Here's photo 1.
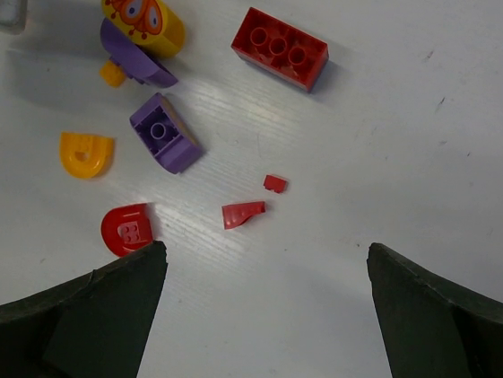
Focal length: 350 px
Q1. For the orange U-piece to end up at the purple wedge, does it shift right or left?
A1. right

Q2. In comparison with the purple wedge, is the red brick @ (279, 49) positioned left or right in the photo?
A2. right

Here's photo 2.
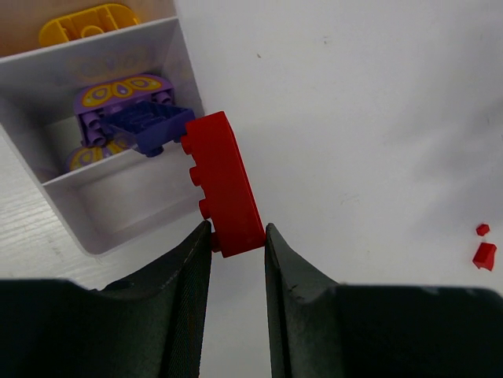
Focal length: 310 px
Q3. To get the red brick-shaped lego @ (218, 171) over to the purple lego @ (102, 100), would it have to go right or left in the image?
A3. left

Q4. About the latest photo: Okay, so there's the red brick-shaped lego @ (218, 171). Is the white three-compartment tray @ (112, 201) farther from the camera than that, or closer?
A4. farther

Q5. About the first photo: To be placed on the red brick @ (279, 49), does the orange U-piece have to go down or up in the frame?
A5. up

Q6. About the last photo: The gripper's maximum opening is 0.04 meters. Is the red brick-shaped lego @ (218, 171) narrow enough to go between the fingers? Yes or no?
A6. yes

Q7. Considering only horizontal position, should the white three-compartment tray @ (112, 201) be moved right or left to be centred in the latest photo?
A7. right

